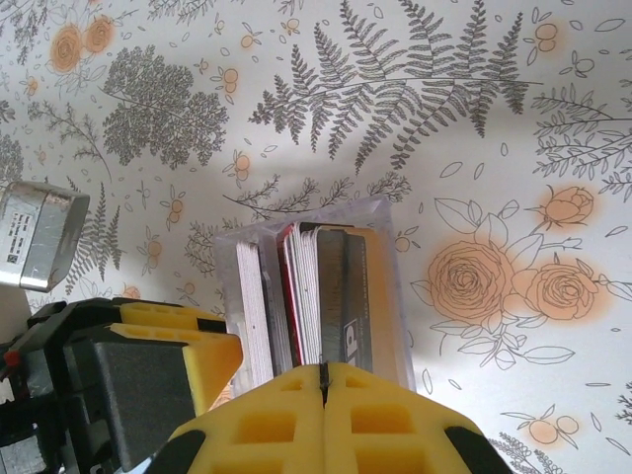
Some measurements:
which farther point (199,193) vs point (192,322) ... point (199,193)
camera depth of point (41,373) (centimeters) ... 14.8
depth reading for point (584,427) (centimeters) ... 17.4
lens-to-point (360,213) distance (centimeters) ... 21.4
straight-line distance point (41,373) to point (12,203) (centimeters) ... 6.8
point (12,203) z-depth (centimeters) ... 15.0
lens-to-point (455,144) distance (centimeters) ... 19.8
measured distance point (192,322) to point (360,213) (centimeters) ... 11.1
